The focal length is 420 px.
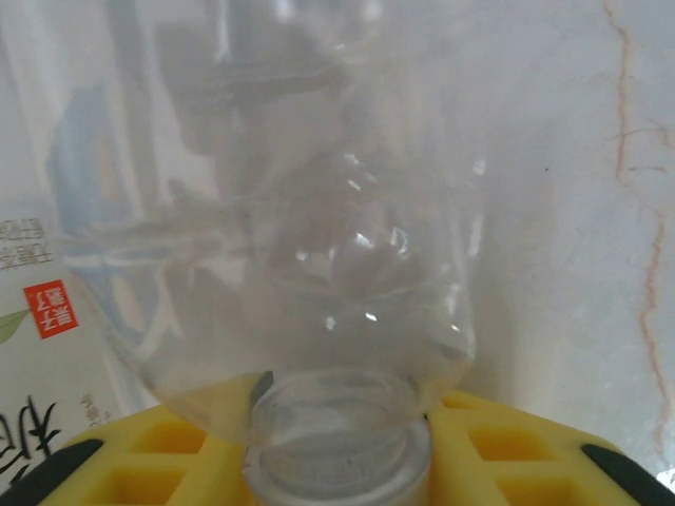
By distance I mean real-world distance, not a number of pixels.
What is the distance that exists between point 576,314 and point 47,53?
0.144m

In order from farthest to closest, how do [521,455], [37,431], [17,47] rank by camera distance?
[17,47]
[37,431]
[521,455]

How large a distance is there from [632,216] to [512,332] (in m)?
0.031

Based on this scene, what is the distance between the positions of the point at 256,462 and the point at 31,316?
67 mm

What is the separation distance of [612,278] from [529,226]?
0.018 m

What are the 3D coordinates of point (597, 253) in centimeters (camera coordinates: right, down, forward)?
(5.0, 0.0, 7.8)

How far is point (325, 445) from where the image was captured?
6.4 cm

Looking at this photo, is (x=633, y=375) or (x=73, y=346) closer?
(x=633, y=375)

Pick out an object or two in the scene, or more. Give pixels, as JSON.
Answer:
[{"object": "clear bottle", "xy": [317, 265]}]

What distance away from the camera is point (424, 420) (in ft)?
0.248

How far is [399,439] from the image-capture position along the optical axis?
66mm

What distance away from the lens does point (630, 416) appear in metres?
0.080

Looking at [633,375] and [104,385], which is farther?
[104,385]

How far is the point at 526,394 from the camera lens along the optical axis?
0.086 meters

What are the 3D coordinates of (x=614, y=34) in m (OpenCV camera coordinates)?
(0.049, -0.038, 0.072)

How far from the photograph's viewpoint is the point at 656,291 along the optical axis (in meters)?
0.076

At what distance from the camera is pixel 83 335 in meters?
0.107

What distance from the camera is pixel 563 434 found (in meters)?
0.067
